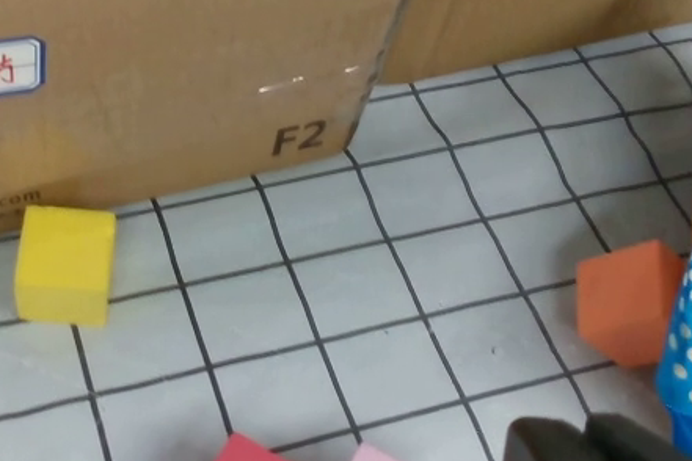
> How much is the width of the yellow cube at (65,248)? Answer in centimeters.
3.5 cm.
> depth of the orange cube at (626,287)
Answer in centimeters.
38.3 cm.
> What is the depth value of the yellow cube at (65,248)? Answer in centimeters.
36.6 cm.
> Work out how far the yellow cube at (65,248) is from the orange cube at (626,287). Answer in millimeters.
224 mm.
